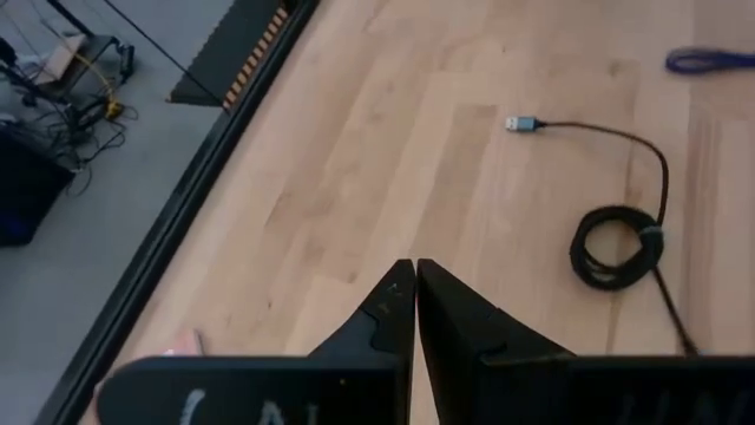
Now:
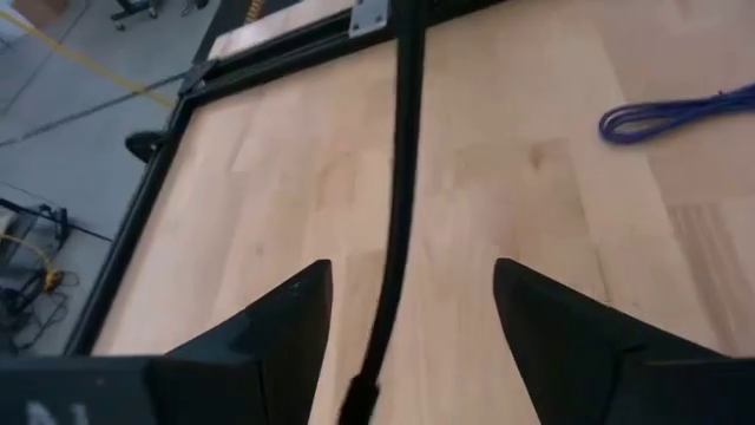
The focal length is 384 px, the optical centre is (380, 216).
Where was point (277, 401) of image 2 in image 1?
on the gripper
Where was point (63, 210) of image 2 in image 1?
[130, 48]
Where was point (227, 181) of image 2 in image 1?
[364, 36]
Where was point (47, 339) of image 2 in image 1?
[105, 159]
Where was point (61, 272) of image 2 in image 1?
[122, 104]
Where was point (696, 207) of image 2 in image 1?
[708, 120]
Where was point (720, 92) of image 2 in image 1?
out of view
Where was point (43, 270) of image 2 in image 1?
[105, 99]
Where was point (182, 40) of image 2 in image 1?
out of view
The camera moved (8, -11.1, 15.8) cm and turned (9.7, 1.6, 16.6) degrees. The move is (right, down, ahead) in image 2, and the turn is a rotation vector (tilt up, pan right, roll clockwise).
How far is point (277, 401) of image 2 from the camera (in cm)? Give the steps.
In image 1: it moves with the camera, so can't triangulate
Estimated depth ≈ 6.5 cm
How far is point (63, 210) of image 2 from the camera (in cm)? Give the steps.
In image 1: (130, 48)
Lens distortion: small
Corrected for the turn = (130, 48) rotated by (-9.7, -1.6, -16.6) degrees = (98, 194)
Shift in x = 98 − 63 = 35 px
Pixels from centre = 98 − 380 = -282 px
Depth = (focal length × move right − pixels from centre × move ahead) ÷ shift = (384 × 8 − (-282) × 15.8) ÷ 35 = (3072 − (-4455.6)) ÷ 35 = 7527.6 ÷ 35 = 215.1 cm
